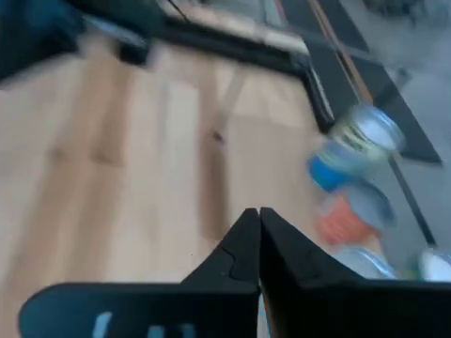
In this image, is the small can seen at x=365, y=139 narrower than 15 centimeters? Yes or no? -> yes
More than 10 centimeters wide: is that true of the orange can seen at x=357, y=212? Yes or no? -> no
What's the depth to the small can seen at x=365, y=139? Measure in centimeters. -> Roughly 33.3 centimeters.
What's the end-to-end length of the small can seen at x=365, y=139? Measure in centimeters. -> Looks like 11.5 centimeters.
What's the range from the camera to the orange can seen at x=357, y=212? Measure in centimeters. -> It's 31.5 centimeters away.
